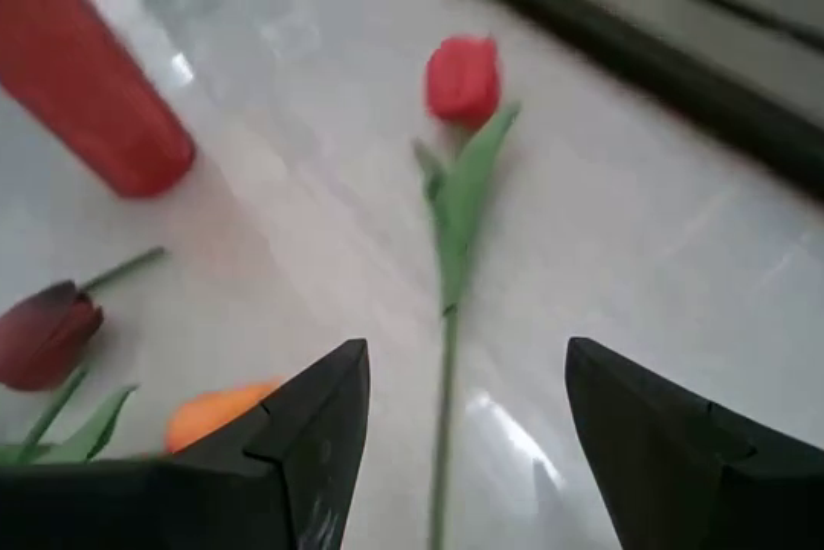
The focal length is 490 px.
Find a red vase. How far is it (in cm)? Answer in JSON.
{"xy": [41, 43], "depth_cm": 19.1}
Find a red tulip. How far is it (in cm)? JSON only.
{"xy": [35, 338], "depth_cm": 20.3}
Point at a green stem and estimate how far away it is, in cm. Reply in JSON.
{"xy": [449, 365], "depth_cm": 19.5}
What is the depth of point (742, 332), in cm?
18.3
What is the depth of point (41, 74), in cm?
19.9
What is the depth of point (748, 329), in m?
0.183
